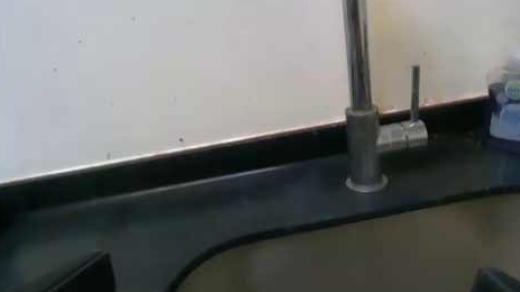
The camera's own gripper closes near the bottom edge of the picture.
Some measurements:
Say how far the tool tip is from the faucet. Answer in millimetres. approximately 346 mm
